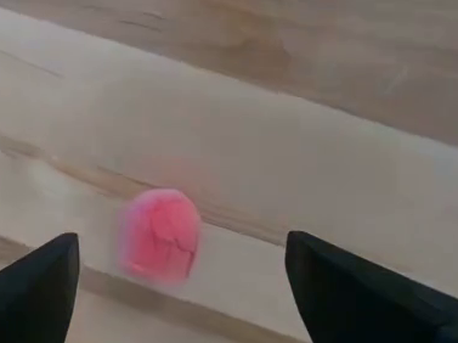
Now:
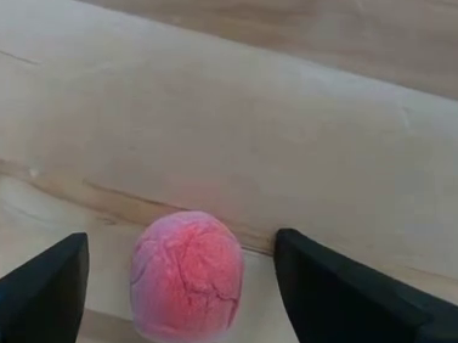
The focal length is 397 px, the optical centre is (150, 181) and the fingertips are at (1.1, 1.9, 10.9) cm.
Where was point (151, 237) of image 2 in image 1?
[134, 206]
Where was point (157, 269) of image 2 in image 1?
[135, 227]
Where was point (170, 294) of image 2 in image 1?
[142, 243]
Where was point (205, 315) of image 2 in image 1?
[167, 260]
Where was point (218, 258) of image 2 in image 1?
[182, 221]
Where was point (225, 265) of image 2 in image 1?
[187, 227]
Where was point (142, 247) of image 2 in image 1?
[127, 213]
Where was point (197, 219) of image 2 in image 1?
[168, 192]
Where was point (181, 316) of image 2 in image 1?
[149, 259]
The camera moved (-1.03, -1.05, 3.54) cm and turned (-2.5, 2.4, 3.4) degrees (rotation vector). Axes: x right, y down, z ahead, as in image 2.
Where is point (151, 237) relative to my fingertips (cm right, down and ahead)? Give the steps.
Match in image 1: (134, 206)
Lens distortion: small
Corrected for the turn = (134, 206) rotated by (2.5, -2.4, -3.4) degrees = (118, 190)
Parallax in y = 190 - 237 = -47 px
Pixels from centre = 190 - 181 = 9 px
Depth = (focal length * move down - pixels from centre * move ahead) / parallax = (397 * (-1.05) - 9 * 3.54) / (-47) = (-416.85 - 31.86) / (-47) = -448.71 / (-47) = 9.5 cm
Right of the camera = (x - centre x) * depth / focal length = (151 - 150) * 9.5 / 397 = 0.0 cm
Down from the camera = (y - centre y) * depth / focal length = (237 - 181) * 9.5 / 397 = 1.3 cm
From the fingertips = (right, down, depth) - fingertips = (0.0, 1.3, 9.5) - (1.1, 1.9, 10.9) = (-1.1, -0.6, -1.4) cm
Between the fingers? yes
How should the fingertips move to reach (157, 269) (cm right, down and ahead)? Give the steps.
Match in image 1: (135, 227)
Lens distortion: small
Corrected for the turn = (135, 227) rotated by (2.5, -2.4, -3.4) degrees = (121, 211)
Parallax in y = 211 - 269 = -58 px
Pixels from centre = 211 - 181 = 30 px
Depth = (focal length * move down - pixels from centre * move ahead) / parallax = (397 * (-1.05) - 30 * 3.54) / (-58) = (-416.85 - 106.2) / (-58) = -523.05 / (-58) = 9.0 cm
Right of the camera = (x - centre x) * depth / focal length = (157 - 150) * 9.0 / 397 = 0.2 cm
Down from the camera = (y - centre y) * depth / focal length = (269 - 181) * 9.0 / 397 = 2.0 cm
From the fingertips = (right, down, depth) - fingertips = (0.2, 2.0, 9.0) - (1.1, 1.9, 10.9) = (-0.9, 0.1, -1.9) cm
Between the fingers? yes
